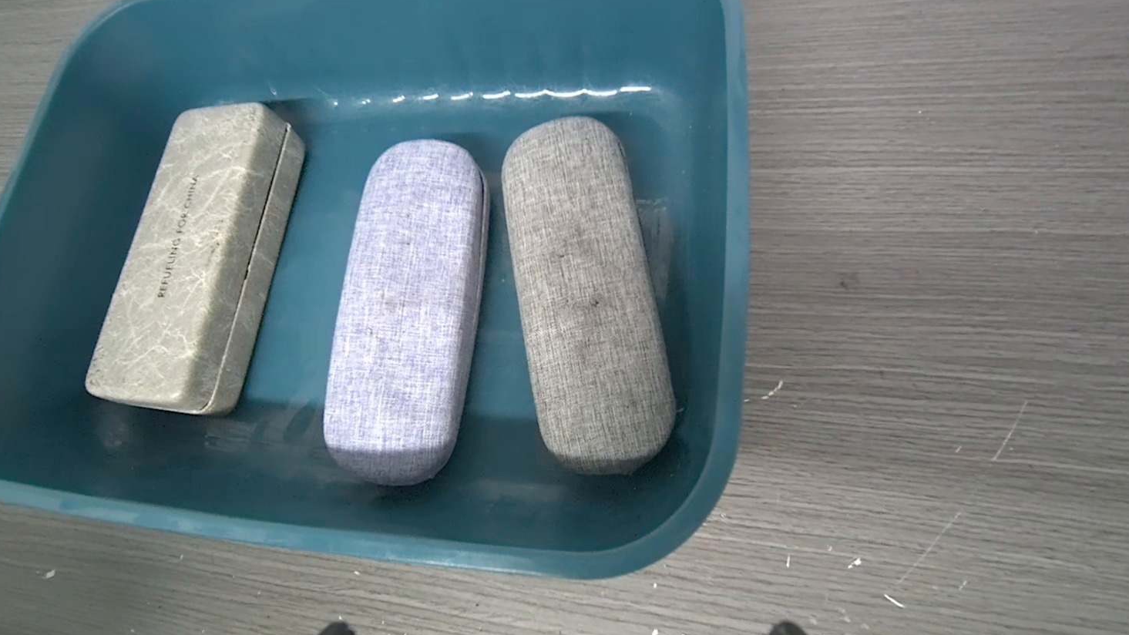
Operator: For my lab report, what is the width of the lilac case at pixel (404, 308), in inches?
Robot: 2.4 inches
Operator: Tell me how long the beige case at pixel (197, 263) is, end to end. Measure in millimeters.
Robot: 153 millimeters
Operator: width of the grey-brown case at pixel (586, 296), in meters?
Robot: 0.056 meters
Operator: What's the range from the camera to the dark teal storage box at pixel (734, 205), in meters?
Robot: 0.178 meters
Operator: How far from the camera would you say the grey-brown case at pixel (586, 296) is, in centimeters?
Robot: 21.2 centimeters
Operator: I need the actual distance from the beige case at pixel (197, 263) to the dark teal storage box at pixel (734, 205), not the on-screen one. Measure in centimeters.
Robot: 24.8 centimeters
